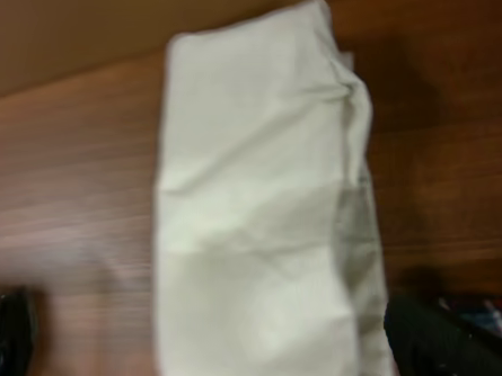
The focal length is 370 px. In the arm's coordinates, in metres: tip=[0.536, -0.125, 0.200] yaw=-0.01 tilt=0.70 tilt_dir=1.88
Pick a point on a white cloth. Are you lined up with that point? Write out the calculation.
White cloth: at (271, 291)
Going straight down, the gripper lands at: (282, 275)
Gap right in the picture ~ -0.008 m
Gap up in the picture ~ -0.011 m
Picture right, in the arm's axes = (cos(yaw), sin(yaw)) = (cos(-0.01), sin(-0.01)) = (1.000, -0.010)
Picture up, in the arm's axes = (-sin(yaw), cos(yaw)) = (0.010, 1.000)
Move = gap right * picture right + gap up * picture up = -0.008 * (1.000, -0.010) + (-0.011) * (0.010, 1.000) = (-0.008, -0.011) m
Goal = tip + move = (0.536, -0.125) + (-0.008, -0.011) = (0.528, -0.136) m
Length of the move = sqrt((-0.008)**2 + (-0.011)**2) = 0.014 m
Lined up (within 0.02 m)? 0.014 < 0.02, so yes
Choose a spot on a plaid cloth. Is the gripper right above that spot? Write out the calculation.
Plaid cloth: at (494, 314)
Going straight down, the gripper lands at: (282, 275)
Gap right in the picture ~ 0.135 m
Gap up in the picture ~ -0.024 m
Picture right, in the arm's axes = (cos(yaw), sin(yaw)) = (cos(-0.01), sin(-0.01)) = (1.000, -0.010)
Picture up, in the arm's axes = (-sin(yaw), cos(yaw)) = (0.010, 1.000)
Move = gap right * picture right + gap up * picture up = 0.135 * (1.000, -0.010) + (-0.024) * (0.010, 1.000) = (0.135, -0.025) m
Goal = tip + move = (0.536, -0.125) + (0.135, -0.025) = (0.671, -0.150) m
Length of the move = sqrt(0.135**2 + (-0.025)**2) = 0.137 m
Lined up (within 0.02 m)? 0.137 >= 0.02, so no
